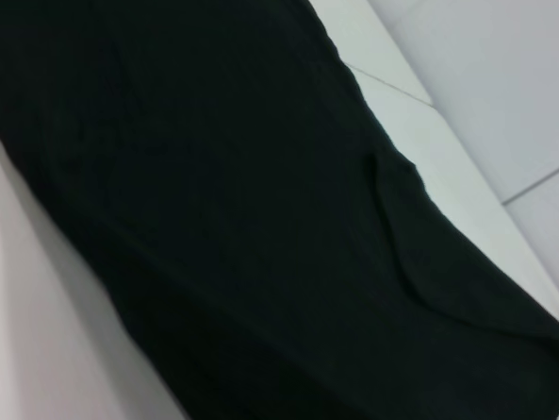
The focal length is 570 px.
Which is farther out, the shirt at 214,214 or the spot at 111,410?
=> The shirt at 214,214
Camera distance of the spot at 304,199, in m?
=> 0.406 m
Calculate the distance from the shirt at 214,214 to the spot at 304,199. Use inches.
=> 3.8 in
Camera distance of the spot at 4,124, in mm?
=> 262 mm
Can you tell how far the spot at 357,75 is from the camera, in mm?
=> 744 mm
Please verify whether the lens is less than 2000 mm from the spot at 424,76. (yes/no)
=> Yes
